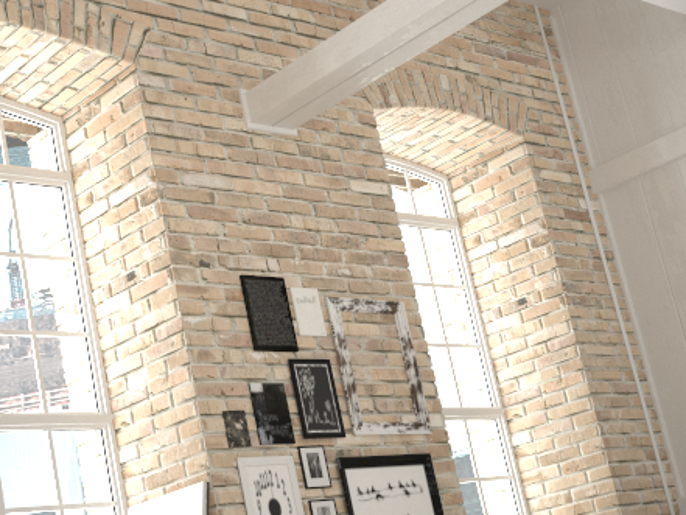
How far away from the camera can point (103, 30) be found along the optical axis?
682 centimetres

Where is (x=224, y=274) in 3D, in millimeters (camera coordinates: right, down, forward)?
(-585, 84, 6842)

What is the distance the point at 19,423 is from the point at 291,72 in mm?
2260

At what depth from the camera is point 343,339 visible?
727cm

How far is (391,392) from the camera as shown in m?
7.42

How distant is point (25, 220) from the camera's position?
274 inches

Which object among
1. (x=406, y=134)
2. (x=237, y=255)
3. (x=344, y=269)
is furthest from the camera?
(x=406, y=134)

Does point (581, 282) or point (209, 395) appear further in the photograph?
point (581, 282)

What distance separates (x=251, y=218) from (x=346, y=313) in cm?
74

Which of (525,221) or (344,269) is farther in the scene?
(525,221)

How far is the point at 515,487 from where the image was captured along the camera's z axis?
29.6ft

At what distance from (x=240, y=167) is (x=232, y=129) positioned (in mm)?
212

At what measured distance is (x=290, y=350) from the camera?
6.96 meters

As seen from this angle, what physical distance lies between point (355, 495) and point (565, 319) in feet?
8.14

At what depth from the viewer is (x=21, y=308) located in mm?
6740

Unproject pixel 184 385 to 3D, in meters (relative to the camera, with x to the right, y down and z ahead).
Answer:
(-0.75, 0.60, 6.50)

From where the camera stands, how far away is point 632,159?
9.41m

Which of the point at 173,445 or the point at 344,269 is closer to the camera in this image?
the point at 173,445

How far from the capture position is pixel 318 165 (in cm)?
764

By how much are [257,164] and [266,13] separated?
1001 mm

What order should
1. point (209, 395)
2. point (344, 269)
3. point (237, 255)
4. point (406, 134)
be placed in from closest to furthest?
point (209, 395)
point (237, 255)
point (344, 269)
point (406, 134)

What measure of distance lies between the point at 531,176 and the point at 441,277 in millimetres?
863

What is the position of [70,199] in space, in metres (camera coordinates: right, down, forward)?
(-1.42, -0.30, 7.17)
